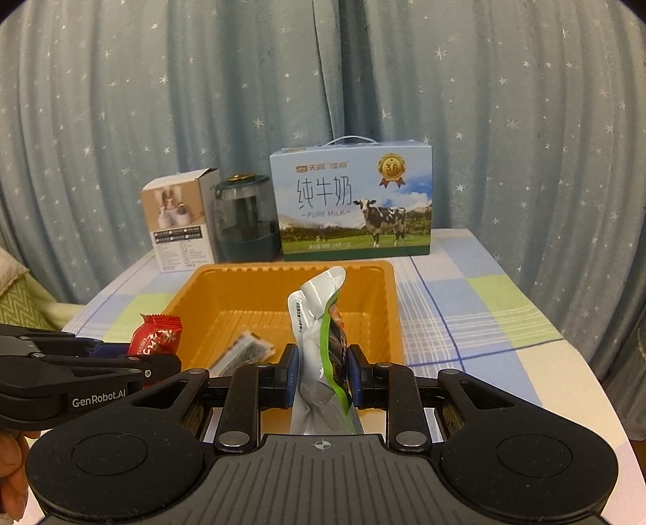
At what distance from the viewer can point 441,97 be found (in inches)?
22.19

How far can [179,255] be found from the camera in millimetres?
562

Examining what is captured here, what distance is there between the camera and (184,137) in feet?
2.171

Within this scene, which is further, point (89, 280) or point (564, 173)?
point (89, 280)

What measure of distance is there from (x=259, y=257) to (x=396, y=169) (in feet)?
0.958

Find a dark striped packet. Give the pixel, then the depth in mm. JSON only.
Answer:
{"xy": [244, 353], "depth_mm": 324}

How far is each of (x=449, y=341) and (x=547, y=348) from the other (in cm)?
13.6

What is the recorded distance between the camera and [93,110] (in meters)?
0.595

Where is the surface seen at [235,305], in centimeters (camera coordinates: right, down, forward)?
(-12.7, 3.8, 42.5)

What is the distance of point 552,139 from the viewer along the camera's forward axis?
1.957 feet

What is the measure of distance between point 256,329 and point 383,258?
10.83 inches

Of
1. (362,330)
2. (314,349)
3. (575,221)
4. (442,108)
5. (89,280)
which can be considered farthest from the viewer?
(89,280)

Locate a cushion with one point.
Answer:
[24, 306]

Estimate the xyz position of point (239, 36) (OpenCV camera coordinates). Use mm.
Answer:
(-212, -611, 553)

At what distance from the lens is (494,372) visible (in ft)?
0.948

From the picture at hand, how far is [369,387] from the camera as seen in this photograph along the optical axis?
0.095m

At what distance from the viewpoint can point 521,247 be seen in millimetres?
714

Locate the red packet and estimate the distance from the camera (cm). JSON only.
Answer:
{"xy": [155, 335], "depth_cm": 18.8}

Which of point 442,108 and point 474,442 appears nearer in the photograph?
point 474,442

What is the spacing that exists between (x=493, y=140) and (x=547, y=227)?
36.4cm
